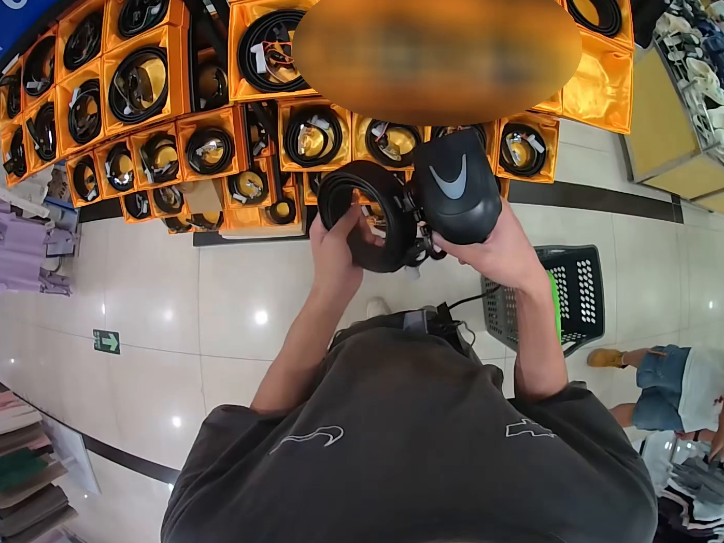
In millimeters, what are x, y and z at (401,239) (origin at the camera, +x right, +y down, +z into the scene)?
(38, -31, 308)

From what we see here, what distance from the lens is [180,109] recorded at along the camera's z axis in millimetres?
378

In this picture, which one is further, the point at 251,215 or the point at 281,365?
the point at 251,215

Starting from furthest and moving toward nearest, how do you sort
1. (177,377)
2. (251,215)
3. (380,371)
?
1. (177,377)
2. (251,215)
3. (380,371)

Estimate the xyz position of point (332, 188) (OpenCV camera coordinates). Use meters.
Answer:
(-0.033, -0.091, 0.344)

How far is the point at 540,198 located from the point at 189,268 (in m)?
2.019

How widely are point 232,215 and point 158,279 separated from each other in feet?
2.590

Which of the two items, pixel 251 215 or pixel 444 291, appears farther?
pixel 444 291

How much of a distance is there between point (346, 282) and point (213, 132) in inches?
20.66

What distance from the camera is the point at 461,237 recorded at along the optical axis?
0.268 m

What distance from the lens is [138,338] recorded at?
1586 mm

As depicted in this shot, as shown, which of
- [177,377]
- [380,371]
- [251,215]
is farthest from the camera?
[177,377]

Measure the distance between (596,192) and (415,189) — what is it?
200.4cm

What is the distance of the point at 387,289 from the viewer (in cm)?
171.5

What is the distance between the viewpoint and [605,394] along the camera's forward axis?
1504 mm

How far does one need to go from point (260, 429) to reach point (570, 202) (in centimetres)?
196.2

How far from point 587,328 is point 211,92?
1524mm

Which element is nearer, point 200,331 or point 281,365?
point 281,365

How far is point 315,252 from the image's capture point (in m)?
0.365

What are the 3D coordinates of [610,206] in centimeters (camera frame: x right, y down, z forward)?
(162.4, -43.3, 159.4)

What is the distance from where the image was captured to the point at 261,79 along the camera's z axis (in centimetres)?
35.4

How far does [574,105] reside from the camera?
379 millimetres

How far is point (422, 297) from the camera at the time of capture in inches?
65.08
